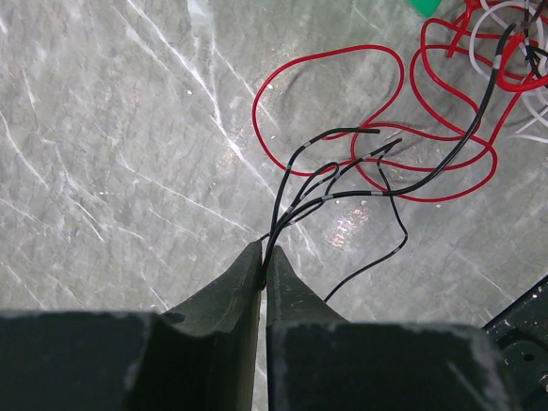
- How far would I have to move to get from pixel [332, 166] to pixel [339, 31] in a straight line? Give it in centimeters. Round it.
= 7
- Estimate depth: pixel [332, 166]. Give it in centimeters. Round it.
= 22
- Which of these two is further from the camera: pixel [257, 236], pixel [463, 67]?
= pixel [257, 236]
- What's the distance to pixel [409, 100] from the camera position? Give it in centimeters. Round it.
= 20
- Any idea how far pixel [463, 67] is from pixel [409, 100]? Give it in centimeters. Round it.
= 3
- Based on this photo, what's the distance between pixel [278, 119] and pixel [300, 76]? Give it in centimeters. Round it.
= 3
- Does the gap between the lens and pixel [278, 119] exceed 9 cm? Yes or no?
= yes
